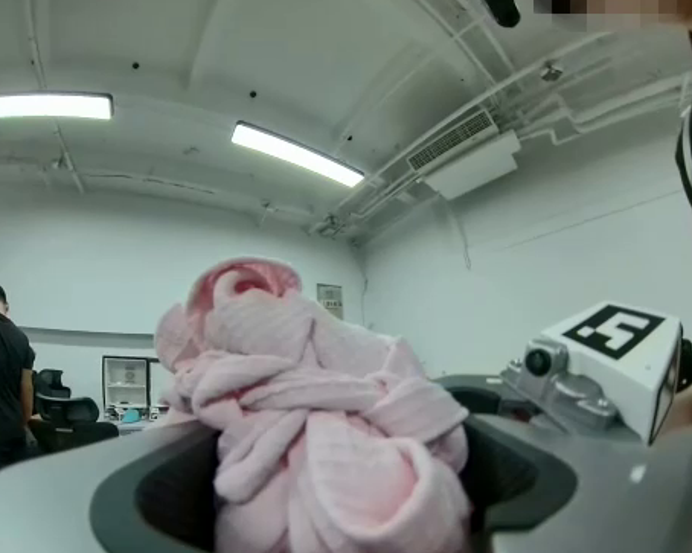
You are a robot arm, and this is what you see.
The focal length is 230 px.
How far away does the spot at pixel (182, 287) sit from the point where this was shot in metres? Number only. -> 2.23
How far is the spot at pixel (233, 156) from me, looking through this camera in metres? Number only. -> 2.24
How distant is the spot at pixel (233, 156) from the spot at pixel (468, 124) in metres? Number only. -> 2.29
